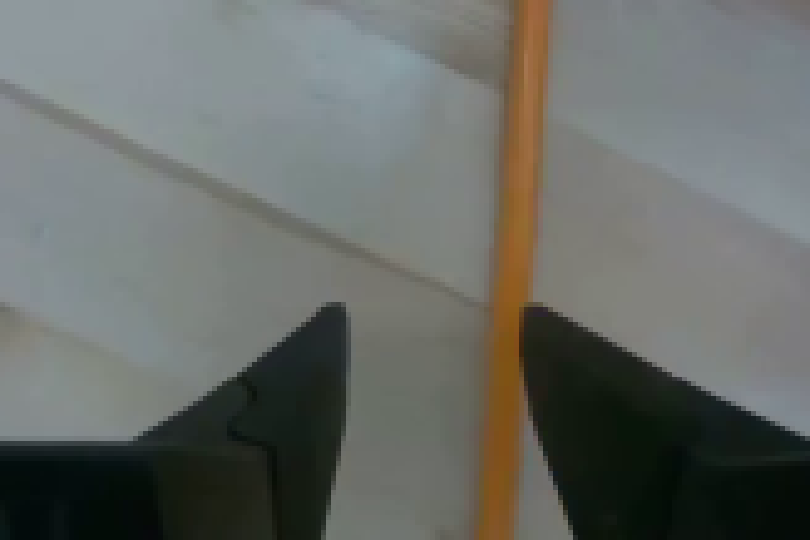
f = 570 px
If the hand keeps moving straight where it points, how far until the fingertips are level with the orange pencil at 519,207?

2.3 centimetres more.

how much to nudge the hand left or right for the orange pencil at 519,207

Around 2.0 centimetres to the right.

